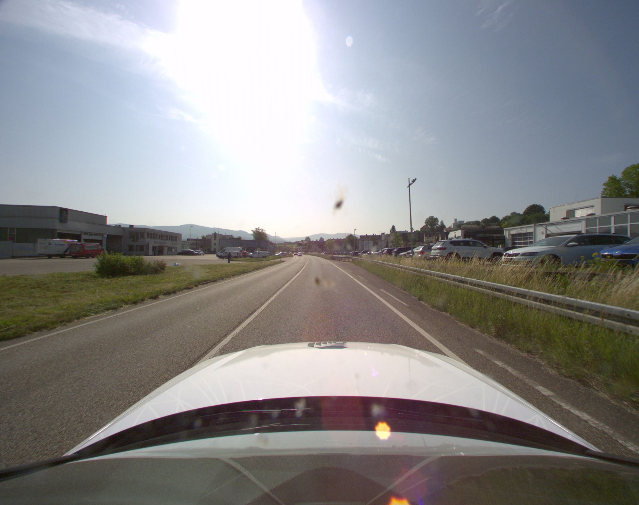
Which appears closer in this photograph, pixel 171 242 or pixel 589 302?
pixel 589 302

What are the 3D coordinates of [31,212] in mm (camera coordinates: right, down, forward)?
(-49476, -6494, 40462)

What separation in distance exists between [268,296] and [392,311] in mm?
4405

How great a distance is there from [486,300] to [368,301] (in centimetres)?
338

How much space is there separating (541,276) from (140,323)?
405 inches

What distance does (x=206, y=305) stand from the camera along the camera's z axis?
7259 mm

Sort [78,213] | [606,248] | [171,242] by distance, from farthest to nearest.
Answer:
[171,242] > [78,213] > [606,248]

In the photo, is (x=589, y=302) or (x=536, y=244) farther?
(x=536, y=244)

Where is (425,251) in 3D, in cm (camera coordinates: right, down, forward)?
(737, 3, 1741)

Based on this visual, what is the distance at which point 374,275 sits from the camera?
16267 millimetres

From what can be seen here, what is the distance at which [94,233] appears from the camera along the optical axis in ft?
160

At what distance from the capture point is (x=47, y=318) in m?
5.51

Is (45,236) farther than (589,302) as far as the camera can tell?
Yes

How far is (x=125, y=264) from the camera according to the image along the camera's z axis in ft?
43.1

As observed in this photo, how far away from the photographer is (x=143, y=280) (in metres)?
11.5

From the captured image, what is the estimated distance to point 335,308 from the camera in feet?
21.5

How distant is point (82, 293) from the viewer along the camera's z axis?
811 cm

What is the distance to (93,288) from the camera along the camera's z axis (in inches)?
392

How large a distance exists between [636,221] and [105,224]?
84.1 m

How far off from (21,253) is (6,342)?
50.6 m

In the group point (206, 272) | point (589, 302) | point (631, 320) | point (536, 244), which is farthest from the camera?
point (206, 272)

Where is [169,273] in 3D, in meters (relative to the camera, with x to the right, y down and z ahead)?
(-9.93, 1.40, 15.35)

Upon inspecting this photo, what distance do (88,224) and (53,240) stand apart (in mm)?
14126
